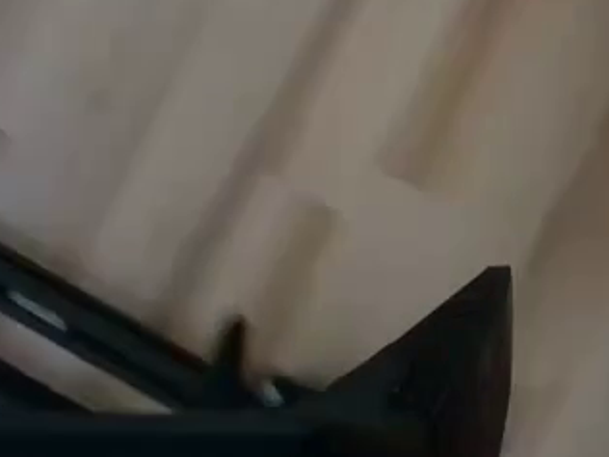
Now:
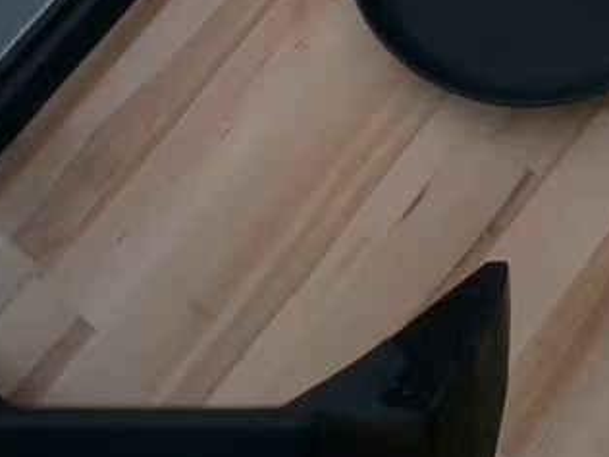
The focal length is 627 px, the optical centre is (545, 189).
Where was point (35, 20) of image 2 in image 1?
out of view
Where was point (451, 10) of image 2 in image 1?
out of view
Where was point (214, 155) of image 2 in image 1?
out of view
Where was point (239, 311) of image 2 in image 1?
[136, 94]
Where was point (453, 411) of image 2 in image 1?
on the gripper
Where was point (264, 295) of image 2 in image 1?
[156, 75]
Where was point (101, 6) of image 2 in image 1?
out of view
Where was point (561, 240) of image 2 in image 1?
out of view
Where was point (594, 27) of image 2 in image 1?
out of view
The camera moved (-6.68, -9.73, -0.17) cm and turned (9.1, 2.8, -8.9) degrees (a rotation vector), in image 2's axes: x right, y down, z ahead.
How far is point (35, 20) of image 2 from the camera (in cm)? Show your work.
Same point in image 1: out of view, so can't triangulate
Estimated depth ~ 33.4 cm
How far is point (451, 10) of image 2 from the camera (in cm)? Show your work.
Same point in image 1: out of view, so can't triangulate
Estimated depth ~ 34.1 cm
